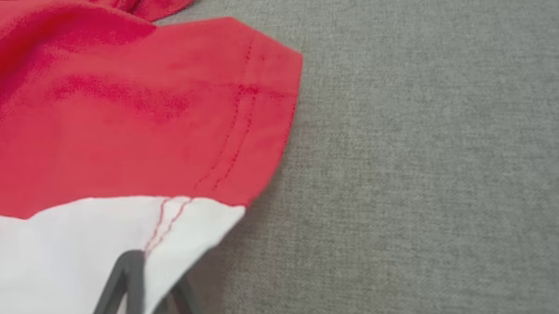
Is it point x=119, y=86 or point x=503, y=253 that's closer to the camera? Answer: Point x=503, y=253.
Say the depth of point x=232, y=258. Answer: 13.2 centimetres.
Which is the closer of the two, point x=197, y=205 or point x=483, y=77? Answer: Point x=197, y=205.
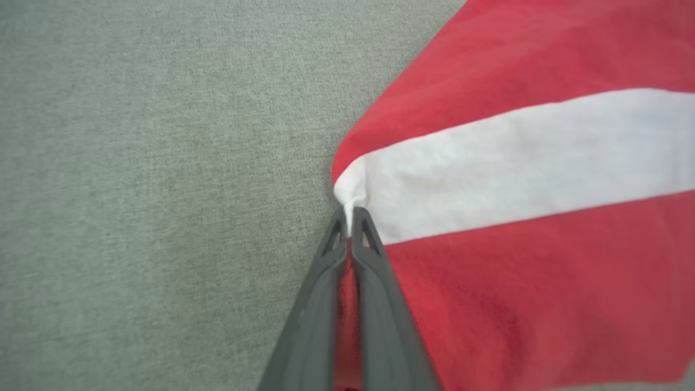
Say the depth of point x=345, y=109. Answer: 12.4 centimetres.
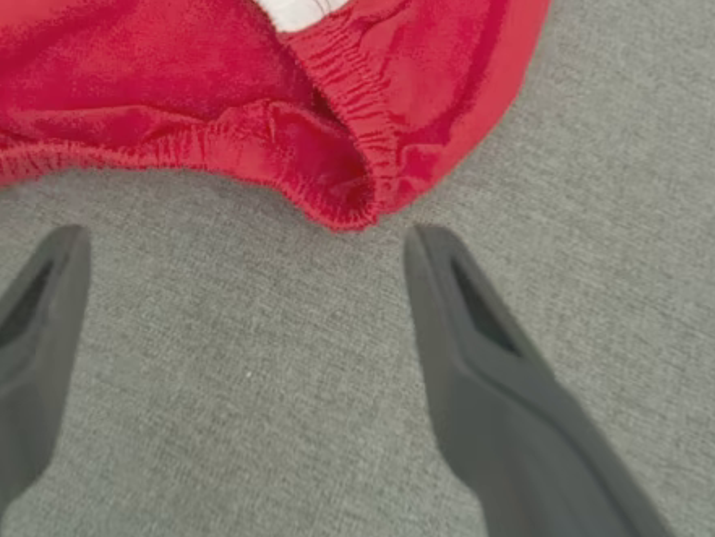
Say the depth of point x=41, y=380. Answer: 8.2 centimetres.
